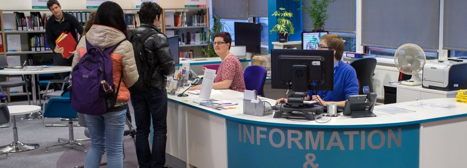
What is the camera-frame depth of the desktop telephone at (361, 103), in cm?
354.9
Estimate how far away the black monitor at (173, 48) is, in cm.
625.4
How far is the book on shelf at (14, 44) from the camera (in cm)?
895.3
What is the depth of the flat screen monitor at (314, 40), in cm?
751.2
